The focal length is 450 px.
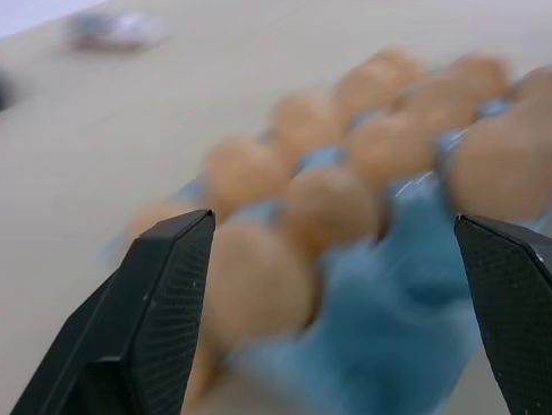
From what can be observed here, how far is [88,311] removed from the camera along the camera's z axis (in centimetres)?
6.6

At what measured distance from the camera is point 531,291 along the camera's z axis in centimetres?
6.9

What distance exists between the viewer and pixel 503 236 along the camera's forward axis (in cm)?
8.0

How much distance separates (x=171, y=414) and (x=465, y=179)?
0.150 m

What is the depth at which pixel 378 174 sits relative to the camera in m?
0.188

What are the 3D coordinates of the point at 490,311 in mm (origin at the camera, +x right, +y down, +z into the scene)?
(41, 20, 83)

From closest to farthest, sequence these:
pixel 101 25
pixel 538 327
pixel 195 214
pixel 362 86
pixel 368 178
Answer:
pixel 538 327 → pixel 195 214 → pixel 368 178 → pixel 362 86 → pixel 101 25

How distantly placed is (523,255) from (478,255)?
0.018m

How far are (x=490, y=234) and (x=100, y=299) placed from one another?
0.231 feet

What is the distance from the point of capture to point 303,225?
6.50 inches

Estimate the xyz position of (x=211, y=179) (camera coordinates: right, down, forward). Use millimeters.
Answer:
(-28, -12, 199)

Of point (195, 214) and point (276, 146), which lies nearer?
point (195, 214)

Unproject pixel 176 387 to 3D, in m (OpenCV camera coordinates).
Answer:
(-0.016, 0.030, 0.076)

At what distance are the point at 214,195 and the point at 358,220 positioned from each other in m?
0.066

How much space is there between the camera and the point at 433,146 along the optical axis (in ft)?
0.667

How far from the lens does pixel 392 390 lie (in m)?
0.125

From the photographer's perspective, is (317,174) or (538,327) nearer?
(538,327)

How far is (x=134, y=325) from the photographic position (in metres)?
0.063

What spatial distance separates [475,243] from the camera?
92 mm

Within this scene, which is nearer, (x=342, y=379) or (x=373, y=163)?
(x=342, y=379)

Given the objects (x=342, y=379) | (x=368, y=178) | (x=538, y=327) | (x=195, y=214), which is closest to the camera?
(x=538, y=327)

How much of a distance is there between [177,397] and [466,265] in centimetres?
6.5

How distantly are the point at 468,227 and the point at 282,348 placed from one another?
0.223ft
